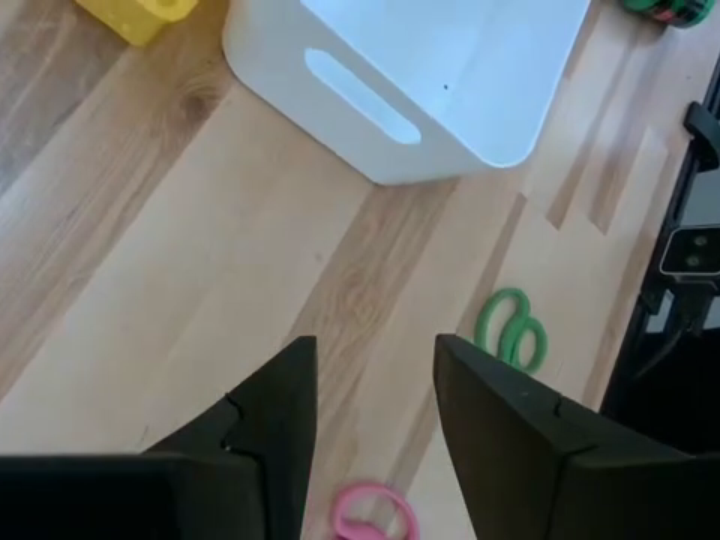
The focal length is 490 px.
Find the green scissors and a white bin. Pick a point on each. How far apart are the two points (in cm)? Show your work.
Green scissors: pixel (521, 323), depth ≈ 30.5 cm
White bin: pixel (464, 60), depth ≈ 29.6 cm
Gap across the image ≈ 16.6 cm
Depth gap = 30.5 - 29.6 = 0.9 cm
Straight-line distance = √(gap across the image² + depth gap²) = √(16.6² + 0.9²) = 16.6 cm
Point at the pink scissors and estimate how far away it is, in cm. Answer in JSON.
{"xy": [363, 492], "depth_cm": 25.3}
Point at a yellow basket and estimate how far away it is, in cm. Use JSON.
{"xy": [134, 24], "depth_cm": 18.8}
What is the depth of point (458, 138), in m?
0.19
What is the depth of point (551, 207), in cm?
33.0
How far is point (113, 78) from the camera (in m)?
0.21
